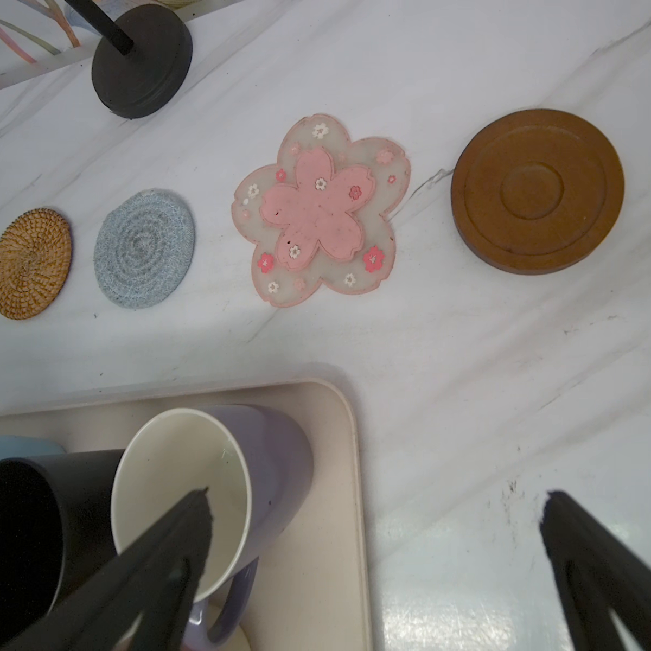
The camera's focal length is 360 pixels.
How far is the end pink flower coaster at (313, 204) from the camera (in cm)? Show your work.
Actual size ≈ 14.7 cm
Edges: (300, 301), (334, 118)
Size in the image = √((334 - 300)² + (301 - 118)²) = 186 px
Distance from the camera = focal length × actual size / size in the image = 360 × 14.7 / 186 = 28.5 cm
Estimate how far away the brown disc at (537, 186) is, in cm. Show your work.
Actual size ≈ 11.0 cm
Edges: (537, 109), (537, 273)
Size in the image = 273 - 109 = 164 px
Distance from the camera = focal length × actual size / size in the image = 360 × 11.0 / 164 = 24.1 cm
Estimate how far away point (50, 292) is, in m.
0.351
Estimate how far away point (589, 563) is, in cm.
7.6
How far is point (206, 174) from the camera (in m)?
0.333
